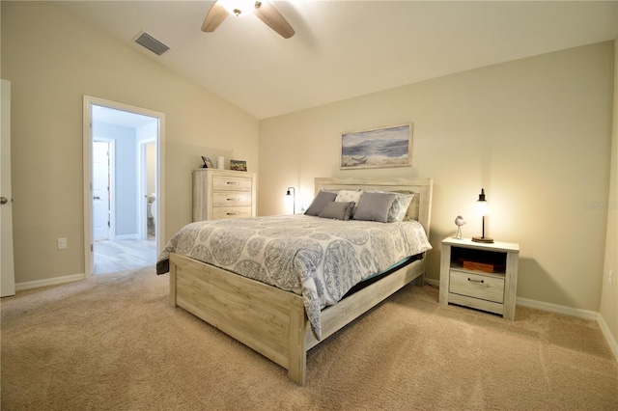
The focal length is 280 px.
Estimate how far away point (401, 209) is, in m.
2.977
